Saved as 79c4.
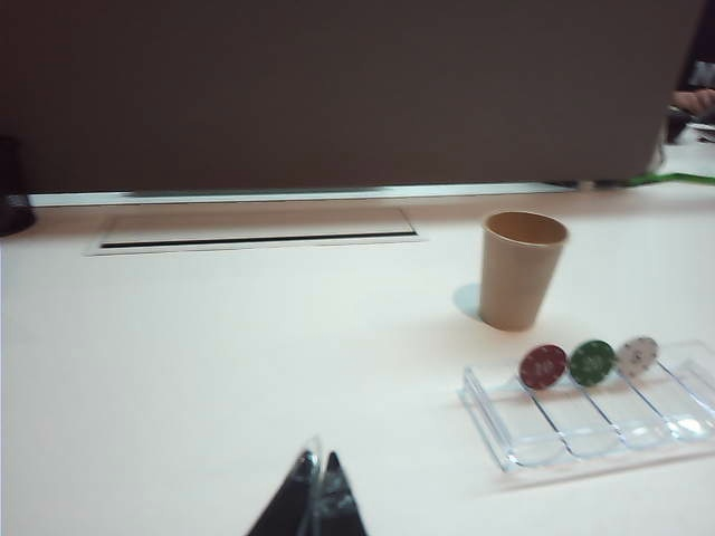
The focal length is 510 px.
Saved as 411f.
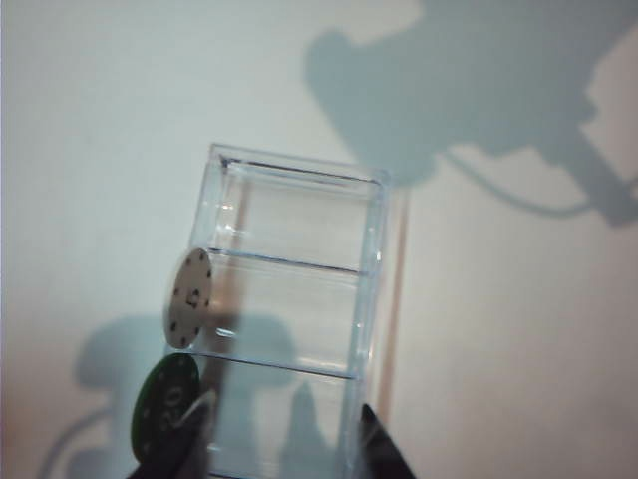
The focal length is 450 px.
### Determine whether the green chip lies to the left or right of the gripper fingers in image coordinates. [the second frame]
left

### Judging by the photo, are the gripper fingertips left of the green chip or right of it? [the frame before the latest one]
left

